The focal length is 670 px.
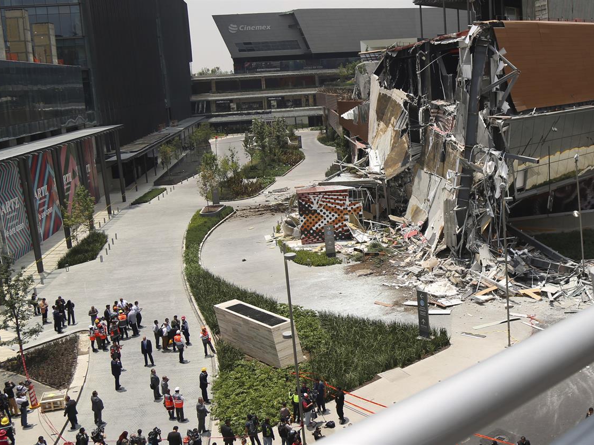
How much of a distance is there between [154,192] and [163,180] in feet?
27.9

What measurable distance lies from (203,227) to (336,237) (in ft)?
34.8

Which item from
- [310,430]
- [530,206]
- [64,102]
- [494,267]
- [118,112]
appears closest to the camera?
[310,430]

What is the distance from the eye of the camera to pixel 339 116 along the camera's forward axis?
2484 inches

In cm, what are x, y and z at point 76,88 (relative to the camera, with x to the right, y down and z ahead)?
(-1732, -1056, 5282)

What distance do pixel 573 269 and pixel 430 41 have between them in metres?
15.4

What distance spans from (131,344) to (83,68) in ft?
128

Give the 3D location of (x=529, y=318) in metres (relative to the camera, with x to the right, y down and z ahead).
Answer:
(8.76, 3.63, 25.20)

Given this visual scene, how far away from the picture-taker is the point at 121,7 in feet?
231

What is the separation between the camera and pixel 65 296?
32720 millimetres

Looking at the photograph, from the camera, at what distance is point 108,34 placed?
6423 cm

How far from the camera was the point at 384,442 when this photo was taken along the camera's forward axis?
1287mm

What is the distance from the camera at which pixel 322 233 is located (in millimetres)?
39586

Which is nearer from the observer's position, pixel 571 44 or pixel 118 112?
pixel 571 44

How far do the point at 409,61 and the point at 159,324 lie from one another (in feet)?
77.5

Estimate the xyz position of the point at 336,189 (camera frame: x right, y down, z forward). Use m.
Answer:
(2.35, -2.01, 40.21)

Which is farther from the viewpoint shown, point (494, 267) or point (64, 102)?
point (64, 102)

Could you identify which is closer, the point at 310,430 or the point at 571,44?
the point at 310,430

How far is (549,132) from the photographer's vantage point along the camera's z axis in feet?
102

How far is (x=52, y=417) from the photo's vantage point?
68.3 ft

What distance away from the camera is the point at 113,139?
2595 inches

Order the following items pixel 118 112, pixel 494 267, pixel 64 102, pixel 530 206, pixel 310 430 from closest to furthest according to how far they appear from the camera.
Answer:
pixel 310 430, pixel 494 267, pixel 530 206, pixel 64 102, pixel 118 112

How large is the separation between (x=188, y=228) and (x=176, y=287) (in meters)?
12.9
